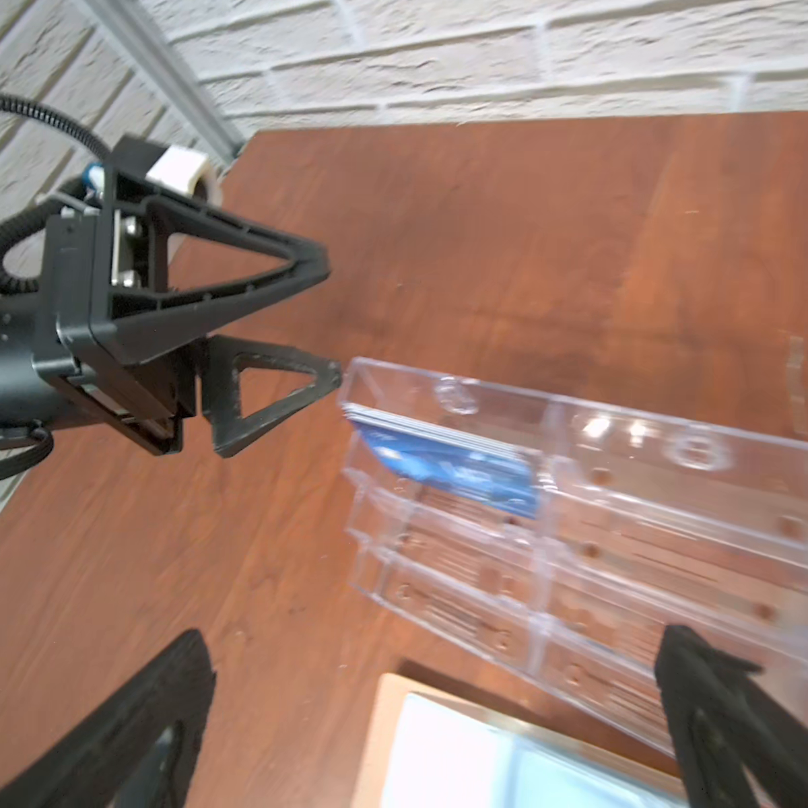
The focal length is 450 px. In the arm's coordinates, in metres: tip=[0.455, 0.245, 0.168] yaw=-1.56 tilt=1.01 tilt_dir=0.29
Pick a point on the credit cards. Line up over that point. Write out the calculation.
Credit cards: pixel (456, 468)
Spot straight below the gripper: (566, 655)
Gap right in the picture ≈ -0.032 m
Gap up in the picture ≈ 0.073 m
Picture right, in the arm's axes = (cos(yaw), sin(yaw)) = (cos(-1.56), sin(-1.56)) = (0.011, -1.000)
Picture up, in the arm's axes = (-sin(yaw), cos(yaw)) = (1.000, 0.011)
Move = gap right × picture right + gap up × picture up = -0.032 × (0.011, -1.000) + 0.073 × (1.000, 0.011) = (0.073, 0.033) m
New position = tip + move = (0.455, 0.245) + (0.073, 0.033) = (0.528, 0.278) m
Length of the move = √(0.073² + 0.033²) = 0.080 m
Lined up to begin with (within 0.02 m)? 0.080 ≥ 0.02, so no
